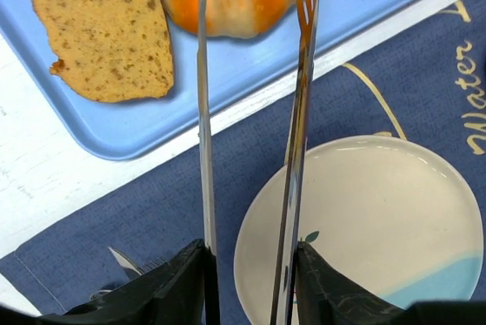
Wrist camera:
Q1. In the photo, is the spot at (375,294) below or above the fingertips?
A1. below

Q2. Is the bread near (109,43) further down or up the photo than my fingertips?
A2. up

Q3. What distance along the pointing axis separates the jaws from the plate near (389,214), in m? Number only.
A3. 0.092

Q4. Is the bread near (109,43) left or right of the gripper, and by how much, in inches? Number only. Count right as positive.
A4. -3.7

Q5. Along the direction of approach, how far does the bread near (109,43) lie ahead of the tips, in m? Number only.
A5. 0.138

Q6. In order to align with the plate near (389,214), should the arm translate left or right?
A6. right

